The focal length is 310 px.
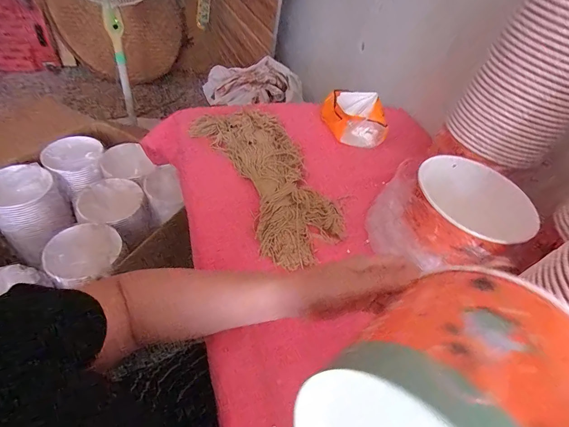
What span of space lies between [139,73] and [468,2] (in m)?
2.03

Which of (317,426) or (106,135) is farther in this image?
(106,135)

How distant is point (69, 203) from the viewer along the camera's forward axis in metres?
0.88

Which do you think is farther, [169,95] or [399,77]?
[169,95]

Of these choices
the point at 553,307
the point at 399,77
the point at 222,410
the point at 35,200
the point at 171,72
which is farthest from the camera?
the point at 171,72

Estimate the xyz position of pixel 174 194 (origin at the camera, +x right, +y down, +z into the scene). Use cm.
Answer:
(-32.3, -5.5, 90.9)

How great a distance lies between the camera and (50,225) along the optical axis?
0.89m

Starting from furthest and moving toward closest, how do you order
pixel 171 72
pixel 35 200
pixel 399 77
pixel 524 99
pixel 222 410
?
pixel 171 72
pixel 399 77
pixel 35 200
pixel 524 99
pixel 222 410

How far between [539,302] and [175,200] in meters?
0.86

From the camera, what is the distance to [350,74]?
1233 mm

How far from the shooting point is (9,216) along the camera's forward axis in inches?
32.85

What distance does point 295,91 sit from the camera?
1204 mm

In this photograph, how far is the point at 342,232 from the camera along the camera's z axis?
0.50 meters

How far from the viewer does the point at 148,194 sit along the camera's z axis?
913 mm

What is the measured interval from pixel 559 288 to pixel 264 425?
314 millimetres

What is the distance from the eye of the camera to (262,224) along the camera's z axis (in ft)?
1.54

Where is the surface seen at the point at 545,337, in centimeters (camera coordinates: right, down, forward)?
(14.2, 6.8, 16.9)

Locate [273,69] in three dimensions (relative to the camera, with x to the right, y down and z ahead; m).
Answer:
(-0.040, -0.541, 1.168)

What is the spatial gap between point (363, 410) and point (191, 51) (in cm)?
253.3

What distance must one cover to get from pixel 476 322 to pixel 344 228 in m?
0.33

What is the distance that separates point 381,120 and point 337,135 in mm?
98

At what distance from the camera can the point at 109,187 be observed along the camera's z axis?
90.3 centimetres

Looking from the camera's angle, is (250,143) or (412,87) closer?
(250,143)
